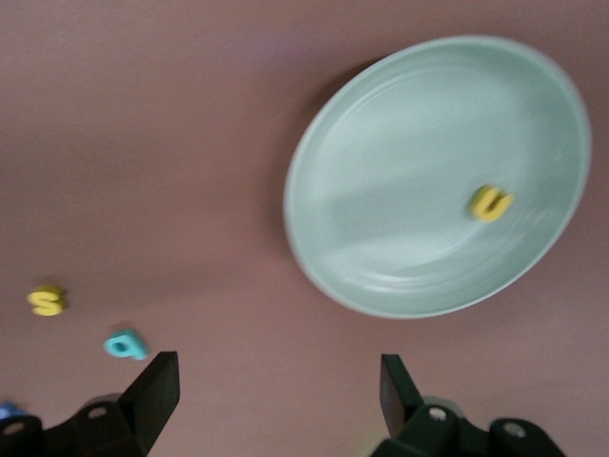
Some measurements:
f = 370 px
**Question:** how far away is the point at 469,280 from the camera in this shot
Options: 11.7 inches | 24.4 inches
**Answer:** 11.7 inches

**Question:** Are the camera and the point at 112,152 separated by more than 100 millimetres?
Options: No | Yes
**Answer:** Yes

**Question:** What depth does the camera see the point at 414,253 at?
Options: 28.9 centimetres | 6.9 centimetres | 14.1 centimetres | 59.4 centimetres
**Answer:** 28.9 centimetres

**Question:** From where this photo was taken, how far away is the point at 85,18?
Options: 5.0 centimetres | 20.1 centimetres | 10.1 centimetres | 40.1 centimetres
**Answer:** 20.1 centimetres

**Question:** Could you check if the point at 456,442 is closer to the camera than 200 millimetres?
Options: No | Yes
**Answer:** Yes

